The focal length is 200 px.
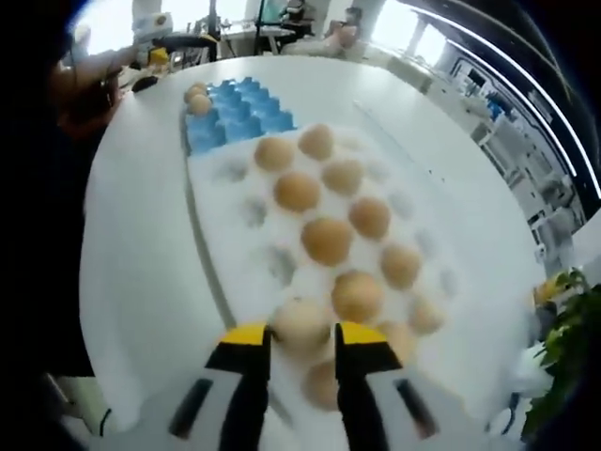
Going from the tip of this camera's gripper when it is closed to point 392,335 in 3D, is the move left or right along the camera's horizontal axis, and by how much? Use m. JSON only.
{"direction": "right", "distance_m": 0.055}

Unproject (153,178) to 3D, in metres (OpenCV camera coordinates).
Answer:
(-0.191, -0.067, 0.192)

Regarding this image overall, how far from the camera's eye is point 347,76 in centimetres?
48.1

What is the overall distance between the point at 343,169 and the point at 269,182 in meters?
0.07

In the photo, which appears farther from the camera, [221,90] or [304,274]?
[221,90]

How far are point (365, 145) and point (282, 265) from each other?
196 millimetres

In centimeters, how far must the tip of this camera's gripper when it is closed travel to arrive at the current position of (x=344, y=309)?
1.9

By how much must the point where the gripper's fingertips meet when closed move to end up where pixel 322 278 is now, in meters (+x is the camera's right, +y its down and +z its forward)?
(0.003, -0.019, 0.019)

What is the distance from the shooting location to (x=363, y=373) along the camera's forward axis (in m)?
0.06

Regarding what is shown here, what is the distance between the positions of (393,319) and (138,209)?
11.24 inches

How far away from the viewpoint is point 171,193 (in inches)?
7.32

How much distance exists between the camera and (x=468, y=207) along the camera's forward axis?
284 mm

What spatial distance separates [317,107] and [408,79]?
3.12m

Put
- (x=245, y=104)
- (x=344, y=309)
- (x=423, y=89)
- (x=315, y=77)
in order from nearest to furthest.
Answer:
(x=344, y=309) < (x=245, y=104) < (x=315, y=77) < (x=423, y=89)

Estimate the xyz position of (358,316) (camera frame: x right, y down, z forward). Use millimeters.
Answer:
(40, 62, 130)

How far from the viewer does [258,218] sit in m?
0.16

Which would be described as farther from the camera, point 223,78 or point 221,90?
point 223,78

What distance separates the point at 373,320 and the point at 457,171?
1.376 feet

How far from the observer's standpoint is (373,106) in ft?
1.25

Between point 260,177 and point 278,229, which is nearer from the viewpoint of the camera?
point 278,229

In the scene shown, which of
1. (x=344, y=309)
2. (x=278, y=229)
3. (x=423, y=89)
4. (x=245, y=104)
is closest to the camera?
(x=344, y=309)

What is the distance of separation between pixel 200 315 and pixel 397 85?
94.3 cm

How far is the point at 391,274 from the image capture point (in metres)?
0.15

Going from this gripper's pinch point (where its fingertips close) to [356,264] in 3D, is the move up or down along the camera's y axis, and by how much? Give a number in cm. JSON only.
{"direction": "up", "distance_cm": 2.8}

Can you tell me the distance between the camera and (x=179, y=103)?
28.1 centimetres

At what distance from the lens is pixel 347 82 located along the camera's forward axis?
447 mm

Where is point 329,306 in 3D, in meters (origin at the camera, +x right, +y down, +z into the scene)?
(0.019, 0.056, 0.138)
